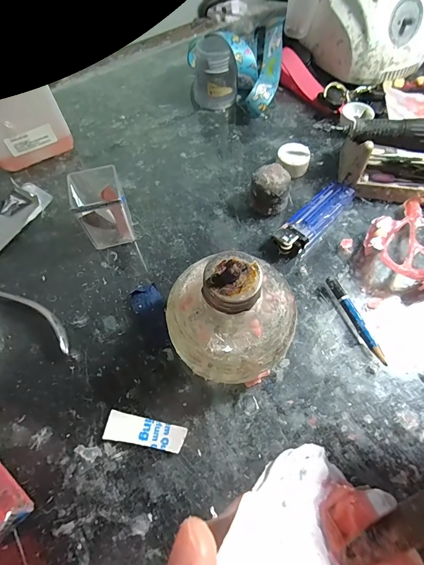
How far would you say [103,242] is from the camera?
266 mm

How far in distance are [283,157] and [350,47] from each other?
150mm

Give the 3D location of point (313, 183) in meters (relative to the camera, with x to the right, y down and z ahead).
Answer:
(0.089, -0.087, 0.293)

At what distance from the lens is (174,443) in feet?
0.631

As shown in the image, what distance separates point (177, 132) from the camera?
33.2cm

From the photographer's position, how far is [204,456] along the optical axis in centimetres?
19.2

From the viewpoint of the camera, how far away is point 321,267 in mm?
252

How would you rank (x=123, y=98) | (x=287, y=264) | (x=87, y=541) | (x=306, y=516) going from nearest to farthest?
(x=306, y=516), (x=87, y=541), (x=287, y=264), (x=123, y=98)

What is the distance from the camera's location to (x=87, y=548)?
0.568ft

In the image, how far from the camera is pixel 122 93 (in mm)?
364

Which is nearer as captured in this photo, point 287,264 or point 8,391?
point 8,391

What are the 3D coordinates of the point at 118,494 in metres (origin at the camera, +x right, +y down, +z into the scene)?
(-0.051, 0.116, 0.183)

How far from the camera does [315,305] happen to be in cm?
23.5

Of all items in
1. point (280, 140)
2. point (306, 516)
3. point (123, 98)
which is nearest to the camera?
point (306, 516)

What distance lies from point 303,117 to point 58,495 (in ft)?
1.201

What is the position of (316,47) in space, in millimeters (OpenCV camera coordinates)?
(112, -250, 357)

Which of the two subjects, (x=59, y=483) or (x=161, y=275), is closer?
(x=59, y=483)

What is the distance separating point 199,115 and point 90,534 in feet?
1.150

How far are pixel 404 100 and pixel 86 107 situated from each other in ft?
1.066

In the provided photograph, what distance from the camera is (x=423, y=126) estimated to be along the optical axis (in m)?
0.247

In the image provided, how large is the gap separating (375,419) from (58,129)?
13.22 inches

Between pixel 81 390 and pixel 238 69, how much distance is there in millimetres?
309

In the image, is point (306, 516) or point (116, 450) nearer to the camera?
point (306, 516)
